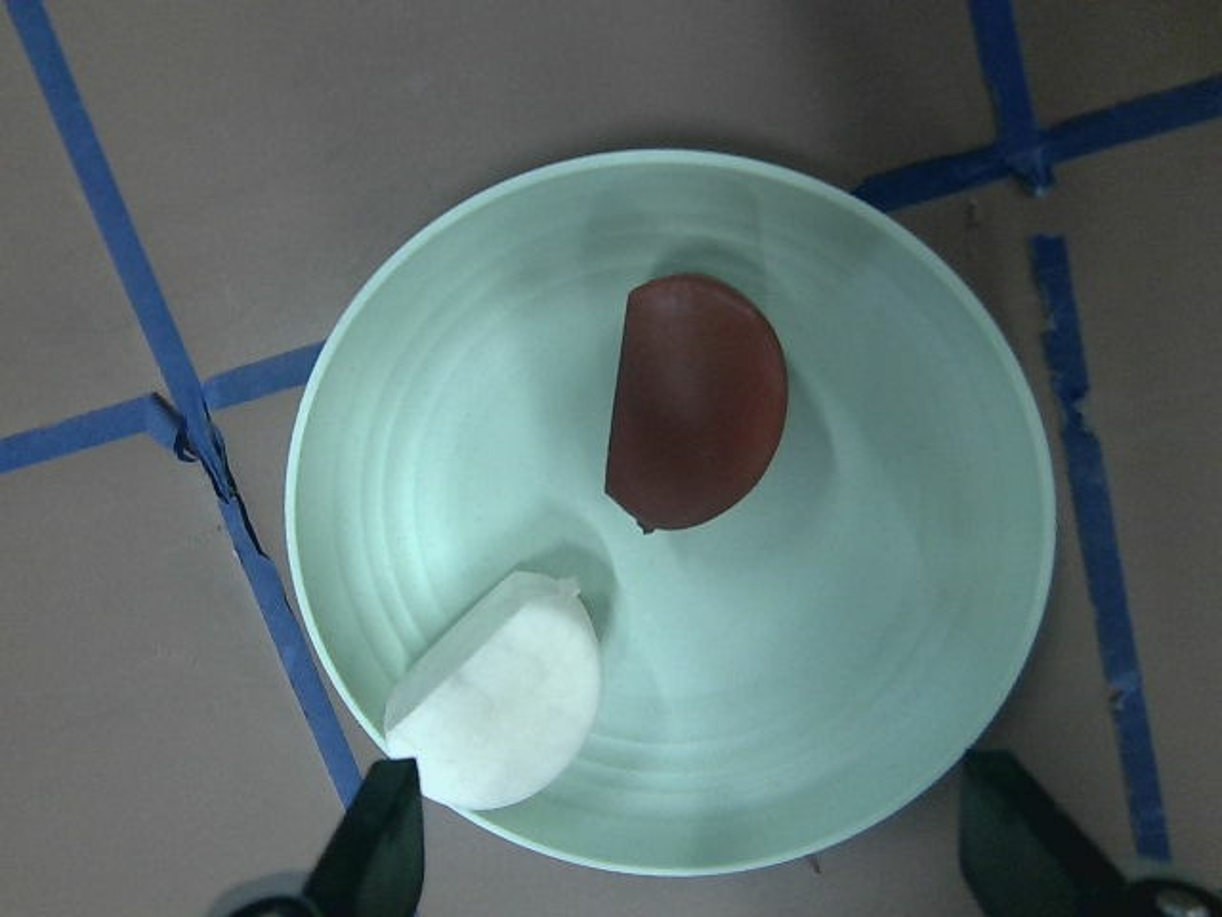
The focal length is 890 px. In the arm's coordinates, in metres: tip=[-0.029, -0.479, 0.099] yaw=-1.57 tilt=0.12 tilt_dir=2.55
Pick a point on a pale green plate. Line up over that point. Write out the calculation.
Pale green plate: pixel (812, 648)
Spot straight below the gripper: (684, 585)
Error right in the picture ≈ 0.037 m
Error up in the picture ≈ -0.019 m
Picture right, in the arm's axes = (cos(yaw), sin(yaw)) = (cos(-1.57), sin(-1.57)) = (0.001, -1.000)
Picture up, in the arm's axes = (-sin(yaw), cos(yaw)) = (1.000, 0.001)
Move = error right · picture right + error up · picture up = 0.037 · (0.001, -1.000) + (-0.019) · (1.000, 0.001) = (-0.019, -0.037) m
Goal = tip + move = (-0.029, -0.479) + (-0.019, -0.037) = (-0.048, -0.516) m
Length of the move = √((-0.019)² + (-0.037)²) = 0.042 m
Lined up before the move (within 0.02 m)? 0.042 ≥ 0.02, so no
